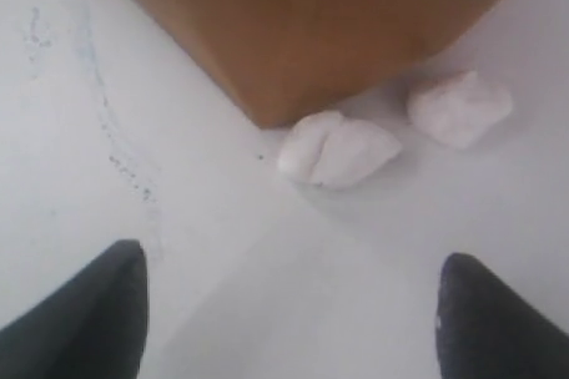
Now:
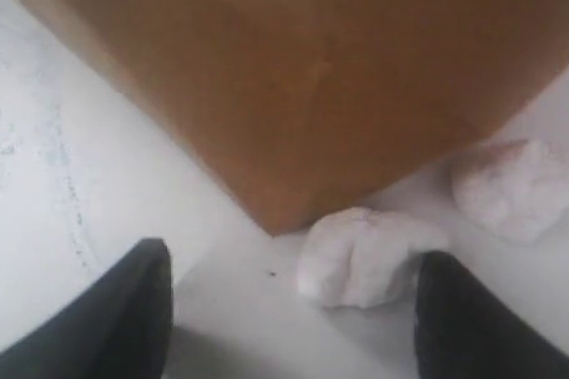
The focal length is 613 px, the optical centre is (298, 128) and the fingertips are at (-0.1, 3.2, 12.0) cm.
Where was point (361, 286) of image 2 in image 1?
[332, 169]
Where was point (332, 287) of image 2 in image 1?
[309, 169]
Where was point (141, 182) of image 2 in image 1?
[155, 79]
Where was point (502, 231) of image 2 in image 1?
[443, 138]
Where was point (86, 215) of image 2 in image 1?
[111, 98]
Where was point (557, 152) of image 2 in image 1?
[486, 79]
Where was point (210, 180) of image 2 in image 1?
[210, 80]
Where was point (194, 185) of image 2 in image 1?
[196, 84]
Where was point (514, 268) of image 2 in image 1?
[449, 166]
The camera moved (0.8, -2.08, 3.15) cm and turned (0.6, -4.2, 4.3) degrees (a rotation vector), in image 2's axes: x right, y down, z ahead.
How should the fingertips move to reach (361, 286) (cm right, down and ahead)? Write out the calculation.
Same point in image 1: (332, 169)
Lens distortion: small
Without the rotation = (332, 169) rotated by (-0.6, 4.2, -4.3) degrees = (381, 171)
Parallax in y = 171 - 286 = -115 px
Pixels from centre = 171 - 128 = 43 px
Depth = (focal length * move down - pixels from centre * move ahead) / parallax = (613 * (-2.08) - 43 * 3.15) / (-115) = (-1275.04 - 135.45) / (-115) = -1410.49 / (-115) = 12.3 cm
Right of the camera = (x - centre x) * depth / focal length = (361 - 298) * 12.3 / 613 = 1.3 cm
Down from the camera = (y - centre y) * depth / focal length = (286 - 128) * 12.3 / 613 = 3.2 cm
From the fingertips = (right, down, depth) - fingertips = (1.3, 3.2, 12.3) - (-0.1, 3.2, 12.0) = (1.4, 0.0, 0.3) cm
Is that point where the fingertips would close? yes
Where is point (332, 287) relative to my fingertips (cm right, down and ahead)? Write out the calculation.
Same point in image 1: (309, 169)
Lens distortion: small
Without the rotation = (309, 169) rotated by (-0.6, 4.2, -4.3) degrees = (357, 173)
Parallax in y = 173 - 287 = -114 px
Pixels from centre = 173 - 128 = 45 px
Depth = (focal length * move down - pixels from centre * move ahead) / parallax = (613 * (-2.08) - 45 * 3.15) / (-114) = (-1275.04 - 141.75) / (-114) = -1416.79 / (-114) = 12.4 cm
Right of the camera = (x - centre x) * depth / focal length = (332 - 298) * 12.4 / 613 = 0.7 cm
Down from the camera = (y - centre y) * depth / focal length = (287 - 128) * 12.4 / 613 = 3.2 cm
From the fingertips = (right, down, depth) - fingertips = (0.7, 3.2, 12.4) - (-0.1, 3.2, 12.0) = (0.8, 0.0, 0.4) cm
Is that point where the fingertips would close? yes
